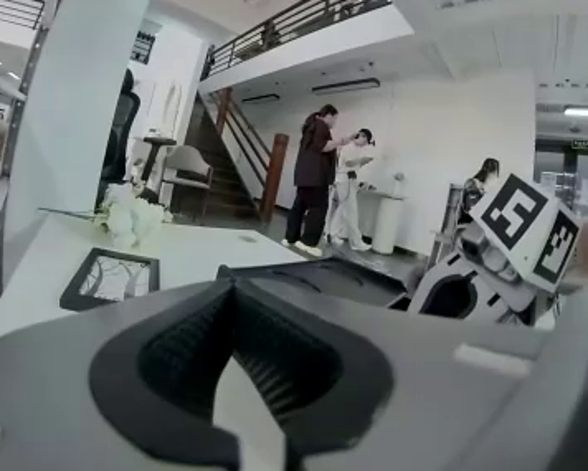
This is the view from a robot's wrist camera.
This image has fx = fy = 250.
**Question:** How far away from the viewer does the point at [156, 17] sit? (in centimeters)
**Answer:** about 358.7 cm

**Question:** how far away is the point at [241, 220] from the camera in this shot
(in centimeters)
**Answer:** about 328.4 cm

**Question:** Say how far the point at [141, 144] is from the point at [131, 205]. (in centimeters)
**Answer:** about 227.6 cm

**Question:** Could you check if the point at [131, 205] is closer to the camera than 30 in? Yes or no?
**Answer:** yes

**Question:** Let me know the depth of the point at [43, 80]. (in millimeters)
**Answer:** about 288 mm

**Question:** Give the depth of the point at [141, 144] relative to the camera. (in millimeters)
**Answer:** about 2100 mm

